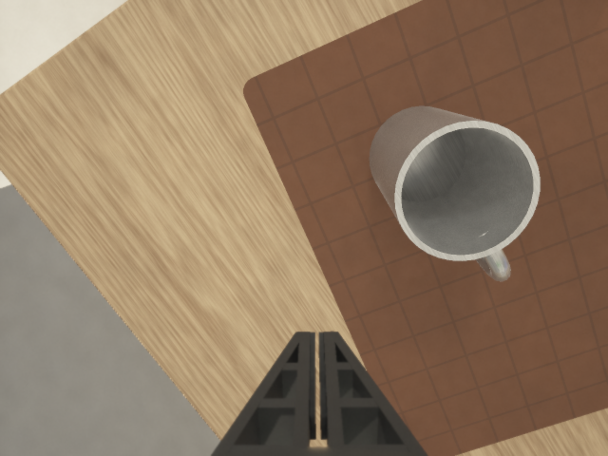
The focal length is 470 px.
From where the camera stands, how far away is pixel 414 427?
14.93 inches

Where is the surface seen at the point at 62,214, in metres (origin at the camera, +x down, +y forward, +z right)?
(-0.010, 0.330, -0.169)

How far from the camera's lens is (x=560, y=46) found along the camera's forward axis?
289 millimetres

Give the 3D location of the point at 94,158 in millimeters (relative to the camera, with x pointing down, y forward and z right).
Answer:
(-47, 317, -141)

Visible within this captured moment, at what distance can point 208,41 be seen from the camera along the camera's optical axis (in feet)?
0.961

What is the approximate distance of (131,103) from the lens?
0.305 meters

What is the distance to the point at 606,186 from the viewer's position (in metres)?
0.316

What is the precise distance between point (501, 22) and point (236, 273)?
0.238m

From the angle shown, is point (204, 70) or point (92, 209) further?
point (92, 209)

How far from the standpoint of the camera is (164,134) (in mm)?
311

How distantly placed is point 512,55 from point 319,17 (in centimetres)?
12.2

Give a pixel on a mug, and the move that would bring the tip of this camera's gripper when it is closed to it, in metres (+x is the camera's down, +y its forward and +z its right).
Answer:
(456, 184), offset (-0.058, 0.187, 0.097)

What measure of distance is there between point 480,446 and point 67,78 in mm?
412

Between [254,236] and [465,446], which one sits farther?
[465,446]

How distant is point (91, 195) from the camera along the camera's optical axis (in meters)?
0.325

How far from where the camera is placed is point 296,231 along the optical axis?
330 mm

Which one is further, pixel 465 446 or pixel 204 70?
pixel 465 446

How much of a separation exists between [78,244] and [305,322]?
0.569 feet
